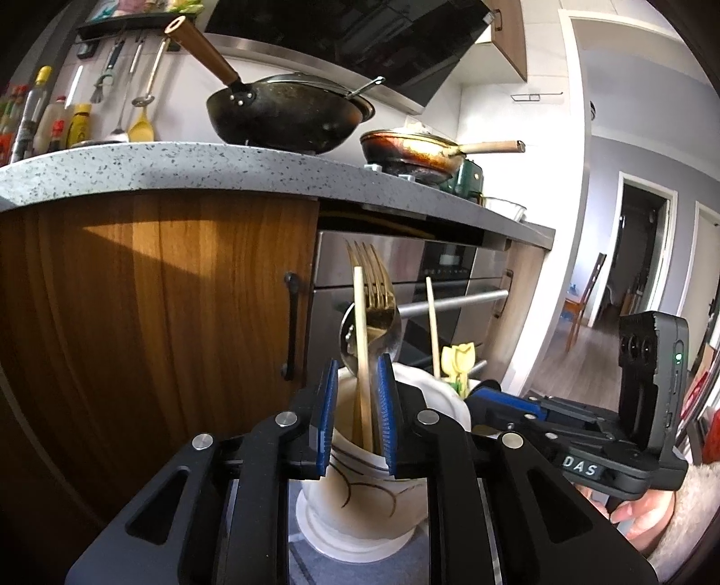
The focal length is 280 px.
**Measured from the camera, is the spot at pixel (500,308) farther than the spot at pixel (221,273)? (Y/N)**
Y

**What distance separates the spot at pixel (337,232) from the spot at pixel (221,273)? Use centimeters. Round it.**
About 15 centimetres

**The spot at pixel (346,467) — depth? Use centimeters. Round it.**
About 11 centimetres

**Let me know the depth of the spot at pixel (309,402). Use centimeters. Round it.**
About 9 centimetres

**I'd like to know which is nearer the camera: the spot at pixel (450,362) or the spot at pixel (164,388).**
The spot at pixel (450,362)

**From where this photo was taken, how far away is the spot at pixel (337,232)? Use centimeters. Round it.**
About 35 centimetres

